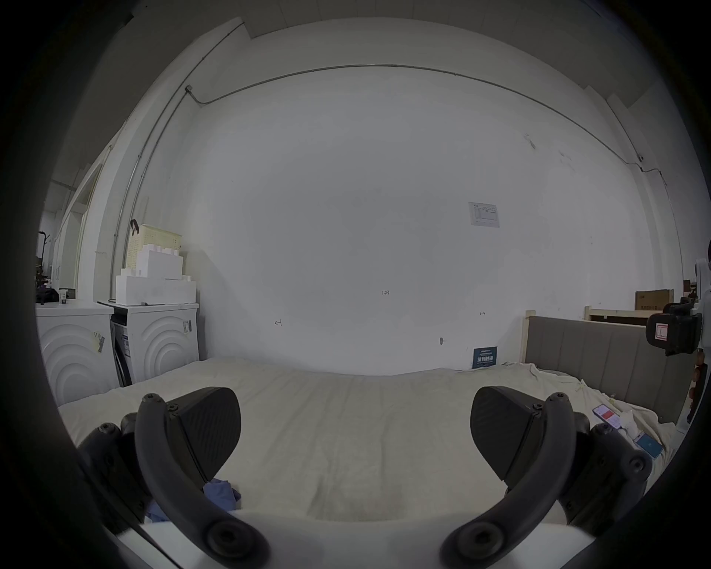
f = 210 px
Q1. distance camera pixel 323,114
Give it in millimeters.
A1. Estimated at 1287 mm.

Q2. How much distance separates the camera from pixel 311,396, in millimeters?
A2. The depth is 791 mm.

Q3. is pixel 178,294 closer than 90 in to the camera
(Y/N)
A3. Y

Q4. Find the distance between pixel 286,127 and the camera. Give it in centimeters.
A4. Close to 130.5 cm.

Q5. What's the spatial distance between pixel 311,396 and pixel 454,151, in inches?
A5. About 67.7 in.

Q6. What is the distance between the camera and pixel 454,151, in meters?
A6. 1.194 m from the camera.

